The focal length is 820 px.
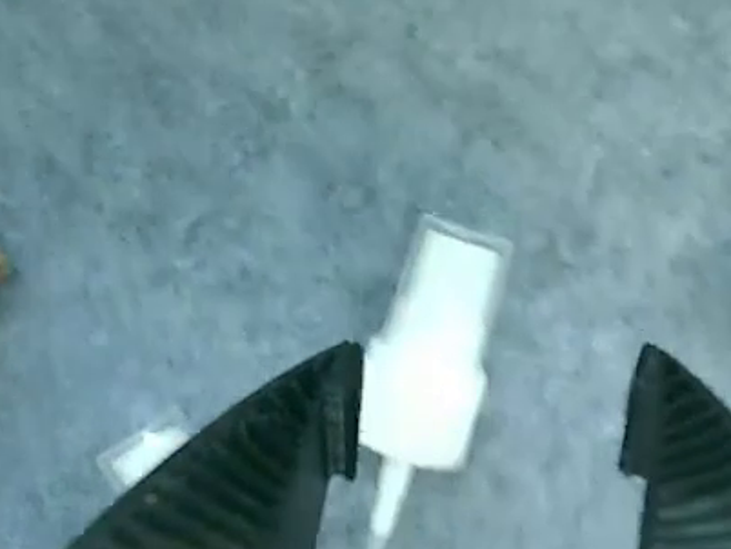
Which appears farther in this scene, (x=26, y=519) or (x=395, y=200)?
(x=26, y=519)

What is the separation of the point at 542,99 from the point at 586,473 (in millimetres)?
73

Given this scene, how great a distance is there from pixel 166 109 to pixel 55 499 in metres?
0.086

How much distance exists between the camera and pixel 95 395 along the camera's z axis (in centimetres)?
18.0

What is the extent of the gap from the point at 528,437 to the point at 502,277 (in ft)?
0.105

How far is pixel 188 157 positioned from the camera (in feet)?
0.555

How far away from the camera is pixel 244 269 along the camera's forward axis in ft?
0.557

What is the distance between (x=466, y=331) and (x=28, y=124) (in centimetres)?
10.2

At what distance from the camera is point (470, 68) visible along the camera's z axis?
0.156 meters

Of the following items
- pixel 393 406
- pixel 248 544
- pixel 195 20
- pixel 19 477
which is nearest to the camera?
pixel 248 544

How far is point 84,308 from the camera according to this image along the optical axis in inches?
7.00

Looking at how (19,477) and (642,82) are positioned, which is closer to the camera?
(642,82)

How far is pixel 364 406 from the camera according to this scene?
0.147 m

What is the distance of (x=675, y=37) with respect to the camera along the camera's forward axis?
14.7 cm

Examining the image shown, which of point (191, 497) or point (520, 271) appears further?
point (520, 271)

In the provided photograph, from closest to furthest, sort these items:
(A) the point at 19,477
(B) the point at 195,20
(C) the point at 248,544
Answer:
1. (C) the point at 248,544
2. (B) the point at 195,20
3. (A) the point at 19,477

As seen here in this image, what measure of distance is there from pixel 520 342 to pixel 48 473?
10.5cm

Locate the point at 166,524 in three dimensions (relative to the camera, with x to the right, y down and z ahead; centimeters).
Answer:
(-2.1, 2.6, 9.0)

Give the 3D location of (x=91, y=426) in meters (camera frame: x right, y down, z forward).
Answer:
(-0.057, 0.032, 0.181)

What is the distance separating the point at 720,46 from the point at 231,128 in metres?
0.096

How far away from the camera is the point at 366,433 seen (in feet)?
0.481

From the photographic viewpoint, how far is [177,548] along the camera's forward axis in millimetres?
87

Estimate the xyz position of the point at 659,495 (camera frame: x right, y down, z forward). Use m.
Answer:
(0.035, 0.026, 0.097)
